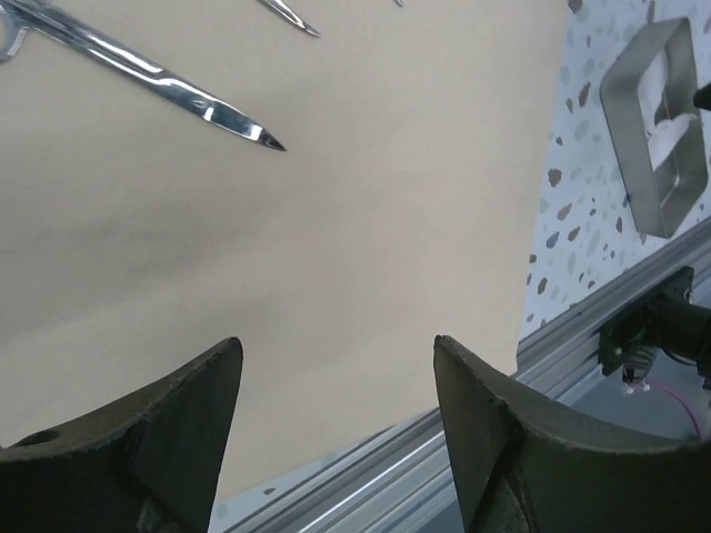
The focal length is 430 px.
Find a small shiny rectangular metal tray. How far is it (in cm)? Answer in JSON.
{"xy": [670, 194], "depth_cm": 48.0}
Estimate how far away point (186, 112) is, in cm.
18.9
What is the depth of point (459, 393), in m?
0.115
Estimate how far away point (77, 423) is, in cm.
7.9
